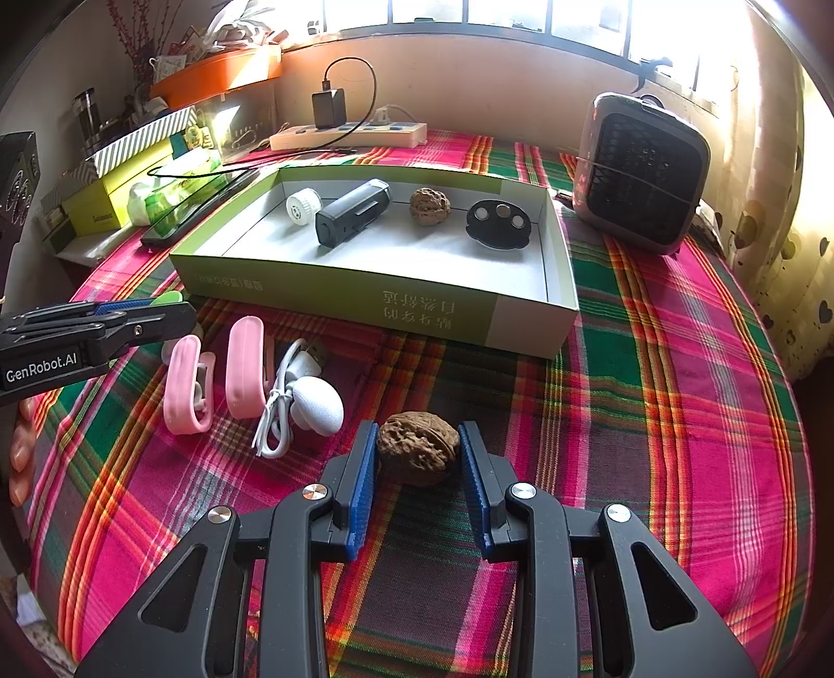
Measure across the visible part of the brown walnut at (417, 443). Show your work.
Real size ~ 2.7 cm
Opposite edges: (416, 485), (419, 411)
Size in pixels = sqrt((419 - 416)**2 + (485 - 411)**2) = 74 px
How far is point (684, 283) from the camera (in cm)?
20.7
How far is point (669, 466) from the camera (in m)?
0.11
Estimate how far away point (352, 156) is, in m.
0.35
